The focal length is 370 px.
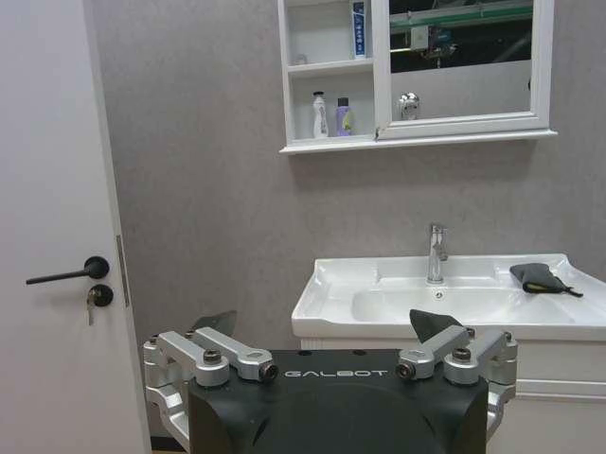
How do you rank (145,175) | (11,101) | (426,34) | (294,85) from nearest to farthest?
(11,101), (426,34), (294,85), (145,175)

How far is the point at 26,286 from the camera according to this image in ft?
2.62

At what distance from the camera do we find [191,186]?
133.2 cm

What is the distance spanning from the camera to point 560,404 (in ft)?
2.59

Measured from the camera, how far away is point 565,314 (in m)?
0.90

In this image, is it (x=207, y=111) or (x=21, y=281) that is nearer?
(x=21, y=281)

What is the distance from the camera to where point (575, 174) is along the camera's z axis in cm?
111.8

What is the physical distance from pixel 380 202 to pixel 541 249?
532mm

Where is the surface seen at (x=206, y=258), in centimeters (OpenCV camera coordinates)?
(-36.2, 9.6, 137.2)

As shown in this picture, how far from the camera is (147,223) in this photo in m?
1.39

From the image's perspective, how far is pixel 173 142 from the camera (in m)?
1.31

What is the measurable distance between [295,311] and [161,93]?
0.92m

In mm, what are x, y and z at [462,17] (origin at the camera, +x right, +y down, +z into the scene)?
(440, -600, 1019)

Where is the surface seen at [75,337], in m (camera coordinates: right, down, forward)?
(-0.515, 0.235, 0.824)

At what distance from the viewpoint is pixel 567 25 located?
3.443 feet

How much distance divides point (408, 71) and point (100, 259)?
3.122ft

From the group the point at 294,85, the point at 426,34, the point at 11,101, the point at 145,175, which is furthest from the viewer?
the point at 145,175

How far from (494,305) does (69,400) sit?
1.14 metres

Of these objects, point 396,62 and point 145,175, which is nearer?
point 396,62

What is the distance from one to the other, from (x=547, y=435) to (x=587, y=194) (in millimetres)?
727

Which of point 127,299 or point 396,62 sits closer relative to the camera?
point 127,299

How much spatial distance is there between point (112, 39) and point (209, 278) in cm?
91.4

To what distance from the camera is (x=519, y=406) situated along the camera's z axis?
794 millimetres
